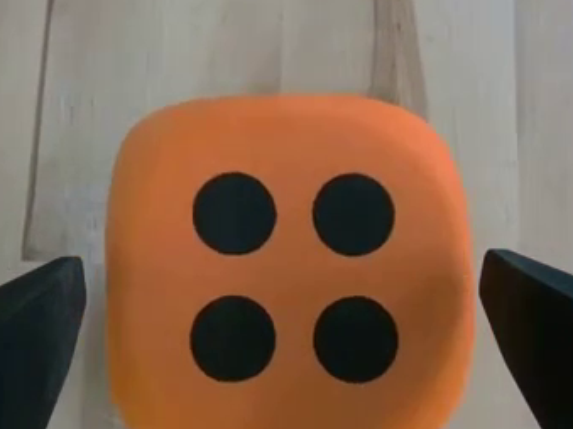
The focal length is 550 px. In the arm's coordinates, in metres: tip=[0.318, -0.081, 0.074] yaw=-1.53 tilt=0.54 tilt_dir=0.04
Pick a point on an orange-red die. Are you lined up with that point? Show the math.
Orange-red die: pixel (289, 247)
Where the gripper would land: (295, 284)
Gap right in the picture: about -0.002 m
Gap up in the picture: about 0.007 m
Picture right, in the arm's axes = (cos(yaw), sin(yaw)) = (cos(-1.53), sin(-1.53)) = (0.041, -0.999)
Picture up, in the arm's axes = (-sin(yaw), cos(yaw)) = (0.999, 0.041)
Move = gap right * picture right + gap up * picture up = -0.002 * (0.041, -0.999) + 0.007 * (0.999, 0.041) = (0.007, 0.002) m
Target = tip + move = (0.318, -0.081) + (0.007, 0.002) = (0.325, -0.079) m
Length of the move = sqrt(0.007^2 + 0.002^2) = 0.007 m
Lined up (within 0.02 m)? 0.007 < 0.02, so yes
